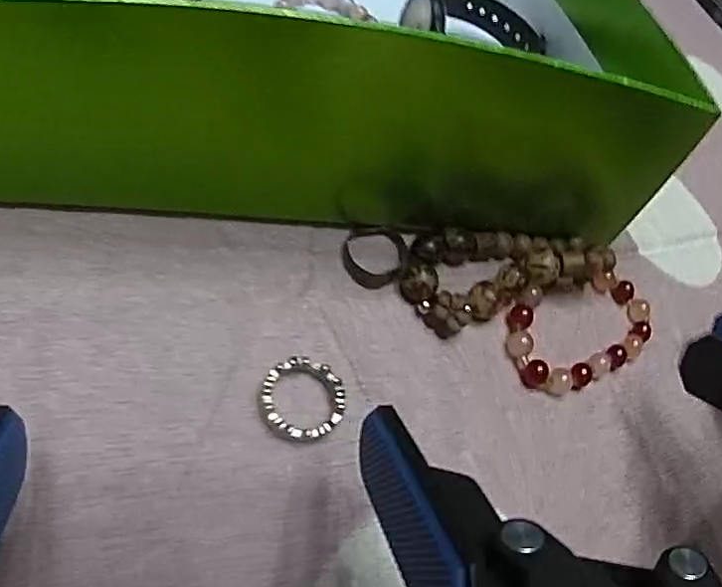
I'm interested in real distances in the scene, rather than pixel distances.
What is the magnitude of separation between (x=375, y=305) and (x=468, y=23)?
16.8cm

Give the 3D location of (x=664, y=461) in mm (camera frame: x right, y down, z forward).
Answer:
(107, 56, 185)

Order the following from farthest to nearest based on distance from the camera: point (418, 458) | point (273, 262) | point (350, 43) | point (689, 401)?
point (689, 401)
point (273, 262)
point (350, 43)
point (418, 458)

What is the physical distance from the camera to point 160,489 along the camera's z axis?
132 millimetres

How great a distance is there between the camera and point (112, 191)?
156 millimetres

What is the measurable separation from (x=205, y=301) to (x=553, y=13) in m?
0.200

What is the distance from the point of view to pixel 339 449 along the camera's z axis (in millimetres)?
152

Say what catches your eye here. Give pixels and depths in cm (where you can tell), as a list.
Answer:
- pink dotted cloth (91, 322): 14.6 cm
- green box (221, 113): 13.8 cm
- black watch (474, 16): 26.0 cm
- pink bead bracelet (325, 1)
- little silver ring (300, 399)

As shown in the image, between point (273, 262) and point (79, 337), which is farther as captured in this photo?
point (273, 262)

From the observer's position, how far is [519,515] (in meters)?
0.159

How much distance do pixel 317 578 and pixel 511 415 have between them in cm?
7.3

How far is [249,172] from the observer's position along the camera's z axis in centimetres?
15.9

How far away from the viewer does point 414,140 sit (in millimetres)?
157

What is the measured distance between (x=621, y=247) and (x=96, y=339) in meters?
0.194

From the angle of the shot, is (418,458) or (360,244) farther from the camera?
(360,244)

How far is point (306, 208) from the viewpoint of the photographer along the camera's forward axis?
17.6cm

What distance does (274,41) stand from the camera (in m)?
0.122

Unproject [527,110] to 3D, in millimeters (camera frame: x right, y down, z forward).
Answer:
(46, -46, 153)
